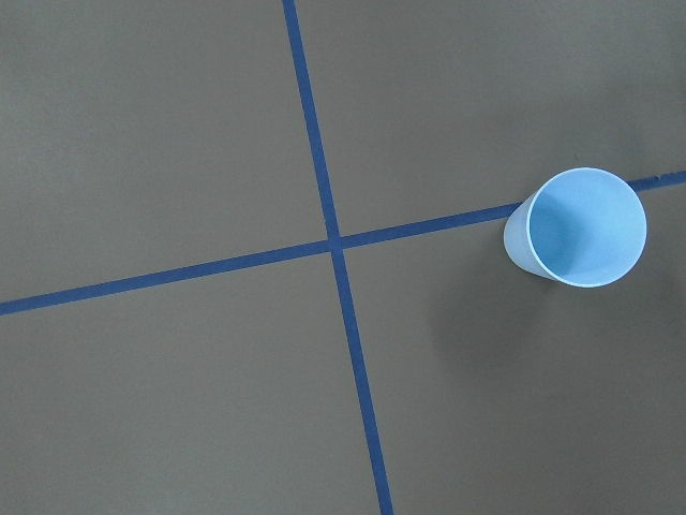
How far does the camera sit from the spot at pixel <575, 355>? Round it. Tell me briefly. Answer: The spot at pixel <575, 355> has a depth from the camera of 40 centimetres.
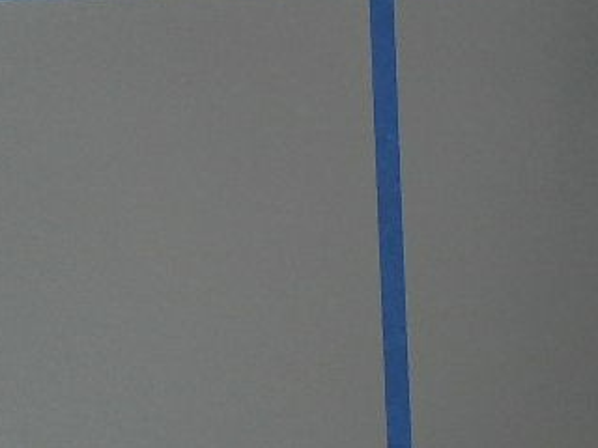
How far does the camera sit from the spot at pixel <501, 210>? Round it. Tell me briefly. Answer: The spot at pixel <501, 210> has a depth from the camera of 36 centimetres.
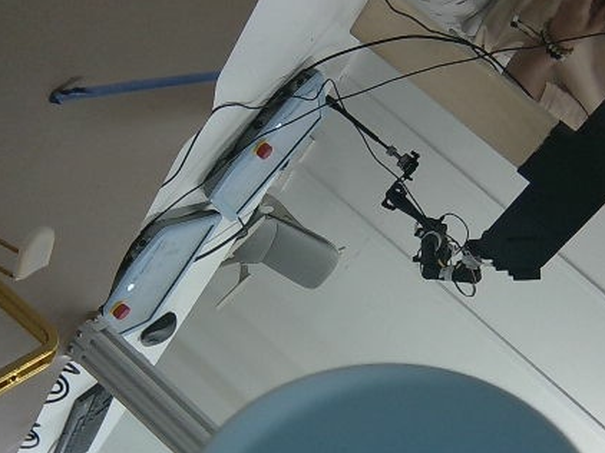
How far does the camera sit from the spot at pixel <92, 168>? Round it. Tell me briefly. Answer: The spot at pixel <92, 168> has a depth from the camera of 61 centimetres.
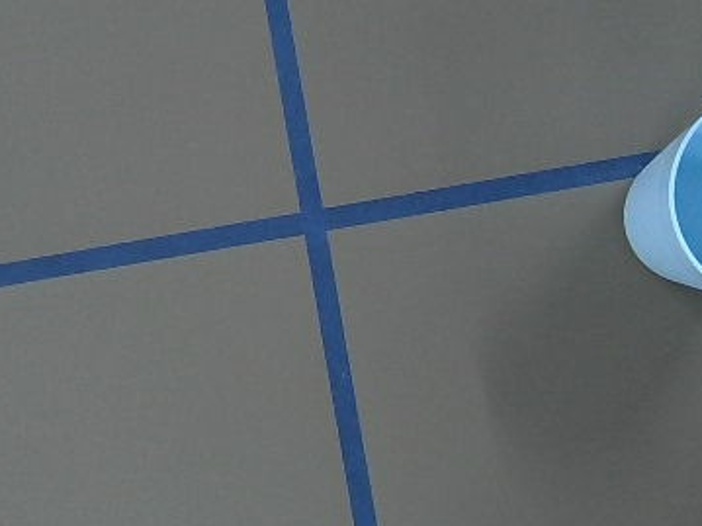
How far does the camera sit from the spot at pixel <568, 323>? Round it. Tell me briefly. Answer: The spot at pixel <568, 323> has a depth from the camera of 40 centimetres.
